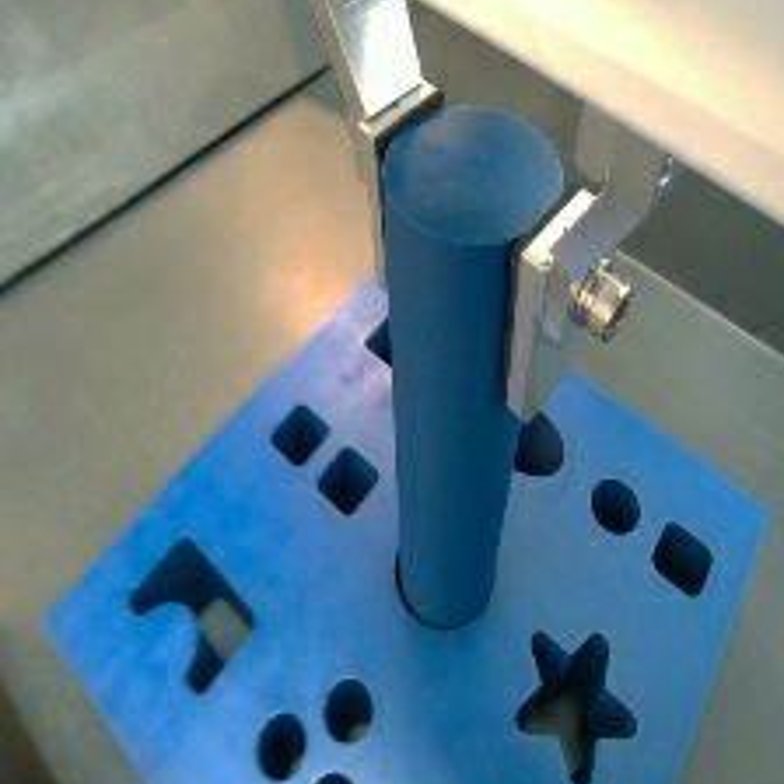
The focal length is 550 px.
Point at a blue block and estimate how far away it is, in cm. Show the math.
Location: (250, 645)
Edge pixels: (144, 511), (685, 759)
Apparent size = sqrt((685 - 144)^2 + (759 - 511)^2) = 595 px
Real size: about 24.1 cm
Depth = focal length * real size / apparent size = 550 * 24.1 / 595 = 22.3 cm
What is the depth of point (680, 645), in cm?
22.4
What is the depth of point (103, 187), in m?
0.417
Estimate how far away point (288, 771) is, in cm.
23.4
